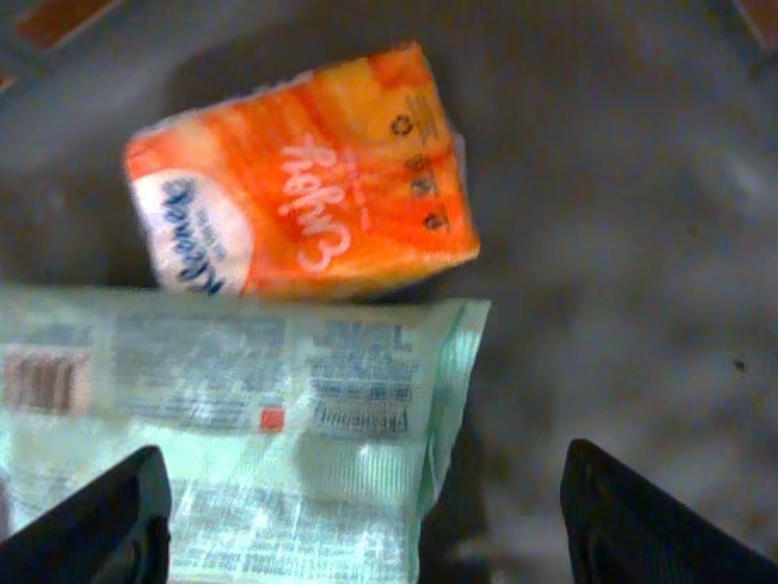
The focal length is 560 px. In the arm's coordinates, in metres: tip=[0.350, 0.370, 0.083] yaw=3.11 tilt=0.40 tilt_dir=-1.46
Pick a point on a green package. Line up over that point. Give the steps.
Green package: pixel (293, 399)
Going straight down, the gripper lands at: (370, 433)
Gap right in the image: about -0.017 m
Gap up in the image: about 0.005 m
Image right, in the arm's axes = (cos(yaw), sin(yaw)) = (cos(3.11), sin(3.11)) = (-1.000, 0.032)
Image up, in the arm's axes = (-sin(yaw), cos(yaw)) = (-0.032, -1.000)
Move = gap right * image right + gap up * image up = -0.017 * (-1.000, 0.032) + 0.005 * (-0.032, -1.000) = (0.017, -0.006) m
Goal = tip + move = (0.350, 0.370) + (0.017, -0.006) = (0.367, 0.364) m
Distance to move = sqrt(0.017^2 + (-0.006)^2) = 0.018 m
Lined up before moving (within 0.02 m)? 0.018 < 0.02, so yes
